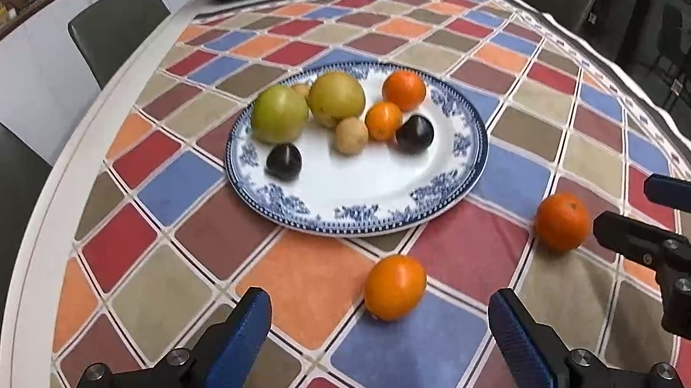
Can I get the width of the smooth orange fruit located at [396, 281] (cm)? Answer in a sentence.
The true width of the smooth orange fruit located at [396, 281] is 3.0 centimeters.
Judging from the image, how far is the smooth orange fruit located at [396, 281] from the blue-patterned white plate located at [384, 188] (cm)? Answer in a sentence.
The real-world distance between the smooth orange fruit located at [396, 281] and the blue-patterned white plate located at [384, 188] is approximately 8.7 centimeters.
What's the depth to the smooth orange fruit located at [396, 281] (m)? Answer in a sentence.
Seen from the camera, the smooth orange fruit located at [396, 281] lies at a depth of 0.166 meters.
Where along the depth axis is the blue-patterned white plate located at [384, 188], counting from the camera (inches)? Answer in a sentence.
Relative to the camera, the blue-patterned white plate located at [384, 188] sits at a depth of 9.3 inches.
